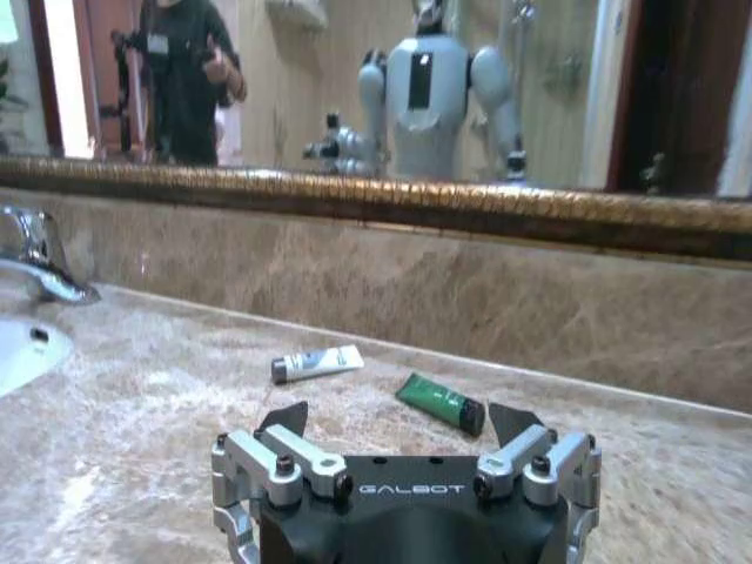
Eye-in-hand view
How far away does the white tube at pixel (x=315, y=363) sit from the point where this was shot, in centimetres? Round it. 45
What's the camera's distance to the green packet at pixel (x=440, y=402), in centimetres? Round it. 39
